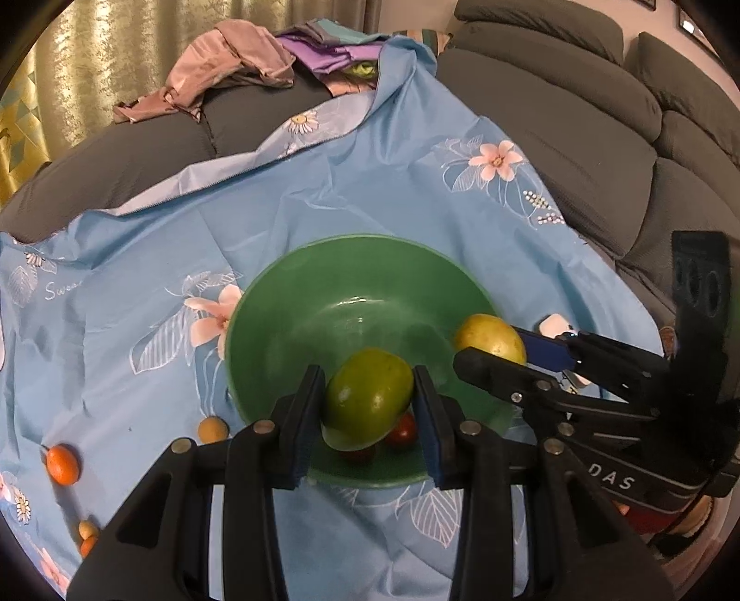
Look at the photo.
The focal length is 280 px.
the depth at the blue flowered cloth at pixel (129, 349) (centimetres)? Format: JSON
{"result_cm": 21.3}
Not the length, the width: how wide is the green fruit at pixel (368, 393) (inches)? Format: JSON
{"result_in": 1.2}
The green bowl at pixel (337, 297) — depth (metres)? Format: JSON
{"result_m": 0.275}
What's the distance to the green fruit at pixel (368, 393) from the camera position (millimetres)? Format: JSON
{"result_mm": 96}
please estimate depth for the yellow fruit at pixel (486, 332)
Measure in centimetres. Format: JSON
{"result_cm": 13.5}
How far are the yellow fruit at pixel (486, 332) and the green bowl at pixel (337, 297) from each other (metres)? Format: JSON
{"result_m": 0.168}
